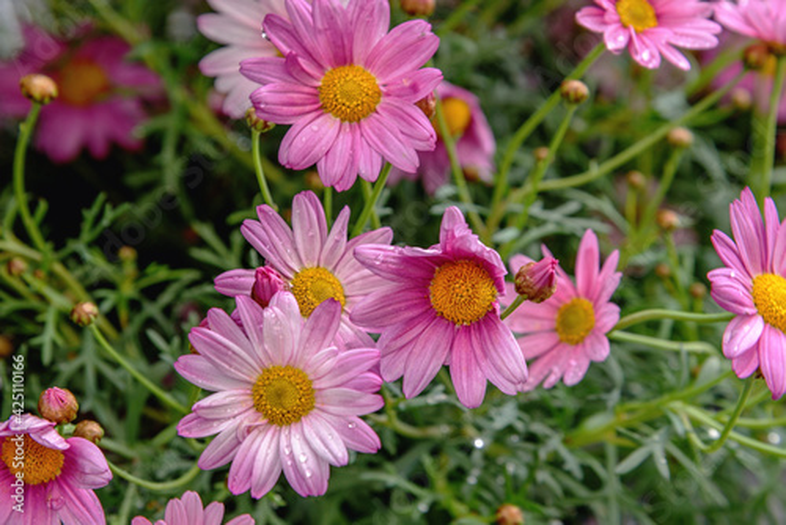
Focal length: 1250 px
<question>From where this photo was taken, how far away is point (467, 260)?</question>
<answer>Approx. 29.7cm</answer>
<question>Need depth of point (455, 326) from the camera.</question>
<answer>Approx. 30.4cm</answer>
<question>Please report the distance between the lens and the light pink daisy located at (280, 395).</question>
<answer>Approx. 29.8cm</answer>
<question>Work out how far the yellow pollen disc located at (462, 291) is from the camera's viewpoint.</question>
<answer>Approx. 29.7cm</answer>
